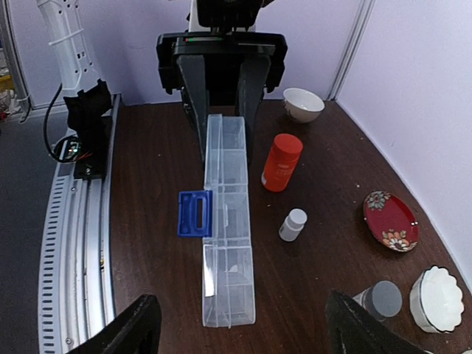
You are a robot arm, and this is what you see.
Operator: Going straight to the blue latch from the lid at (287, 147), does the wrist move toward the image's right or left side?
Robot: Left.
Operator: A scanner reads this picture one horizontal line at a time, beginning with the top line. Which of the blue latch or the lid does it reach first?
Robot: The lid.
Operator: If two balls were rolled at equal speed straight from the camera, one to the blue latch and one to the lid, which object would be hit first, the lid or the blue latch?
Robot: The blue latch.
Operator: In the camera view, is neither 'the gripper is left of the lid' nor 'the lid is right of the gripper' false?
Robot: Yes.
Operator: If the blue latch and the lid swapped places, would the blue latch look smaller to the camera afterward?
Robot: Yes.
